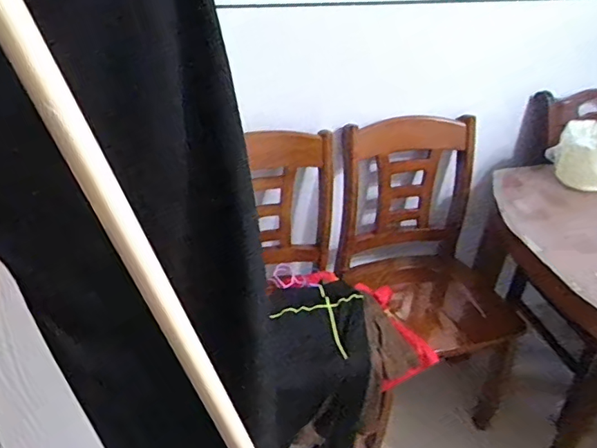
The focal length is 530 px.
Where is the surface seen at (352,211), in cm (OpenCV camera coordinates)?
(15.9, -3.8, 158.6)

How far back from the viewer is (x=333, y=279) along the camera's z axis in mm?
1511

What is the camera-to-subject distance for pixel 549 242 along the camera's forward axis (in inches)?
49.71

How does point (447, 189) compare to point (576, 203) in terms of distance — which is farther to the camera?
point (447, 189)

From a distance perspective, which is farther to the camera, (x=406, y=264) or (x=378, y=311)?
(x=406, y=264)

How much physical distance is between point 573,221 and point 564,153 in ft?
0.59

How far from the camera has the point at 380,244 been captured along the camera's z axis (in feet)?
5.51

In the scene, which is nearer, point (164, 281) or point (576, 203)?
point (164, 281)

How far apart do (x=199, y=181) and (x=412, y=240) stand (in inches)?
51.91

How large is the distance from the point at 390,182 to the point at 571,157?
457mm

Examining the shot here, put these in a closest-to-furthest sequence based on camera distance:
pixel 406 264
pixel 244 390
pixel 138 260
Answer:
1. pixel 138 260
2. pixel 244 390
3. pixel 406 264

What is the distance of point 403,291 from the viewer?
5.663ft

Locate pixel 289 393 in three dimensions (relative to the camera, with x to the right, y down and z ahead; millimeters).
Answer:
(-23, 440, 1365)

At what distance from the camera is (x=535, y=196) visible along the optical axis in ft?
4.45

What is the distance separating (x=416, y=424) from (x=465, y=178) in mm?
803

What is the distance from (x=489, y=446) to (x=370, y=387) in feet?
1.96

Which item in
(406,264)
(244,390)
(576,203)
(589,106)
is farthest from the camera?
(406,264)

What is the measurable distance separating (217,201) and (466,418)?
4.852 ft

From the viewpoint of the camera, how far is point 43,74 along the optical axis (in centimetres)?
25.2

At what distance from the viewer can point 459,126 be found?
4.690 ft

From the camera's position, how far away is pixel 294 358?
1322 millimetres

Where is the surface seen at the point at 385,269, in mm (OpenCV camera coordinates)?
(282, 149, 1728)

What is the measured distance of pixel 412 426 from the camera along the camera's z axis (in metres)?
1.72
